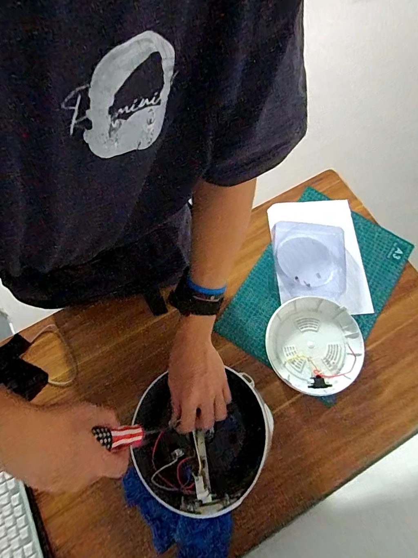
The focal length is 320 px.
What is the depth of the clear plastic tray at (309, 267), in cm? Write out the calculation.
Opposite edges: (281, 221), (281, 304)
True size ≈ 19.8 cm
Size in the image = 304 − 221 = 83 px
Distance = focal length × true size ÷ size in the image = 320 × 19.8 ÷ 83 = 76.3 cm
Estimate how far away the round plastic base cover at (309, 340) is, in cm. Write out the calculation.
Opposite edges: (313, 296), (314, 396)
True size ≈ 22.3 cm
Size in the image = √((314 − 313)² + (396 − 296)²) = 100 px
Distance = focal length × true size ÷ size in the image = 320 × 22.3 ÷ 100 = 71.4 cm
